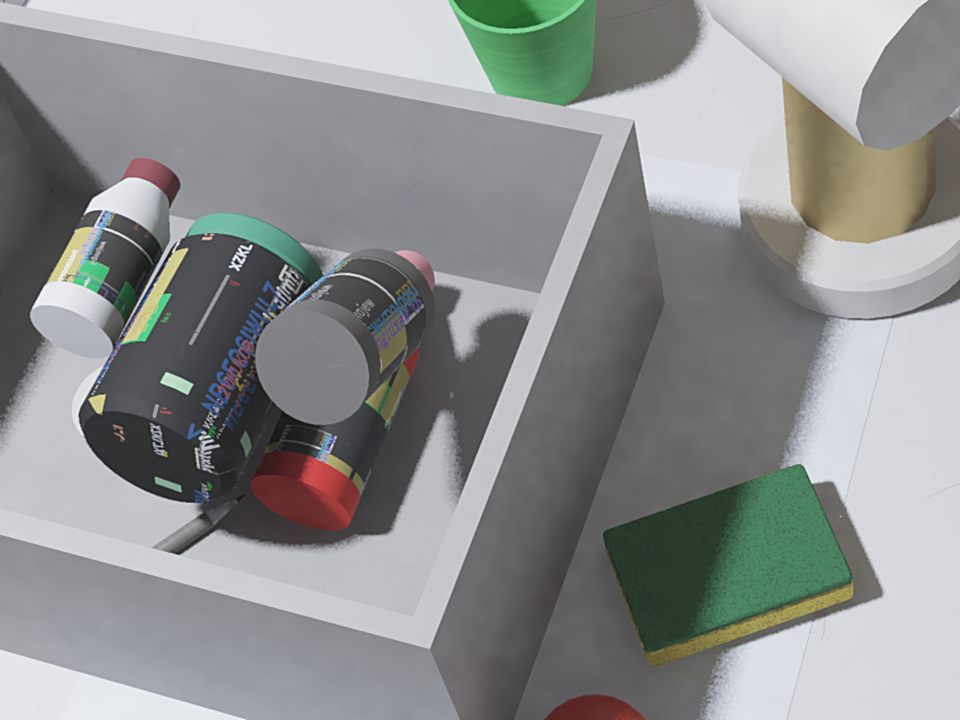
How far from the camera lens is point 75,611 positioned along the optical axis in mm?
1140

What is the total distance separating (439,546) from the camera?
1.229 metres

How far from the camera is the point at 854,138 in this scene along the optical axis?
1171 millimetres

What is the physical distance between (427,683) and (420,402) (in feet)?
0.848

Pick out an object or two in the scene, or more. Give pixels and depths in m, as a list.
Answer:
- bottle [347,334]: 1.105 m

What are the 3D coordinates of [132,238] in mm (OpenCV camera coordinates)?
(-181, -63, 1196)

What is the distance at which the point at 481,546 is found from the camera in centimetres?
105.5

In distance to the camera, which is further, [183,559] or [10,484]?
[10,484]

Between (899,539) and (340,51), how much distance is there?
1.574 ft

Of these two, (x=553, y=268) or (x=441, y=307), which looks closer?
(x=553, y=268)

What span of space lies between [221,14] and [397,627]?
1.866ft

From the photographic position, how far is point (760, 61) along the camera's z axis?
137.1cm

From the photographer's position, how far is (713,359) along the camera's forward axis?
1267 mm

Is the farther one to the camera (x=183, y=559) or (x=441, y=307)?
(x=441, y=307)

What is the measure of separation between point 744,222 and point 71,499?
406 mm

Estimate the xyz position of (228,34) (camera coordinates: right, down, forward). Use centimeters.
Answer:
(-15.9, -20.6, 144.9)

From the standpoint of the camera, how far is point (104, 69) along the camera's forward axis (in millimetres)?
1258

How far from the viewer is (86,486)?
1.285 metres
